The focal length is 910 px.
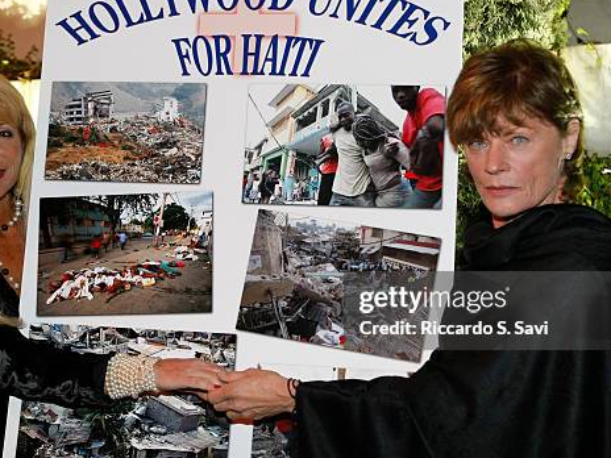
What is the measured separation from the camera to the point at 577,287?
2.11 metres

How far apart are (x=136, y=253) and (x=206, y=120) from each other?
1.38ft

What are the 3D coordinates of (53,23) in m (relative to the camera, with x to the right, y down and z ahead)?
(-0.73, -0.60, 2.59)

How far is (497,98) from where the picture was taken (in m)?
2.29

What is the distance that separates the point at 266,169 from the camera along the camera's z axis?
246 cm

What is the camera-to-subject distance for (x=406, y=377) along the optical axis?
91.6 inches

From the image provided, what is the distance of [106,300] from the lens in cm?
252

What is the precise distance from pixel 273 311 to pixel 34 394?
696 mm

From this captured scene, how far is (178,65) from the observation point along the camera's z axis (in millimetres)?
2545

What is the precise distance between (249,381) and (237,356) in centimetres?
9

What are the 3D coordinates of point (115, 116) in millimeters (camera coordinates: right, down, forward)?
(-541, -320, 2557)

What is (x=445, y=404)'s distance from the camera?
2170 mm

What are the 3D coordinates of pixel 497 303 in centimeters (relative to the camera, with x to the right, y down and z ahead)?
(46, 18, 221)

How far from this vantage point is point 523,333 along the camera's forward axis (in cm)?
212

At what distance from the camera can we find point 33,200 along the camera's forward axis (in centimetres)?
253

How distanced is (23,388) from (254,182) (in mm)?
852

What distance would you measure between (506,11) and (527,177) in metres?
1.86

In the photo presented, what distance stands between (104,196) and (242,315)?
1.69 ft
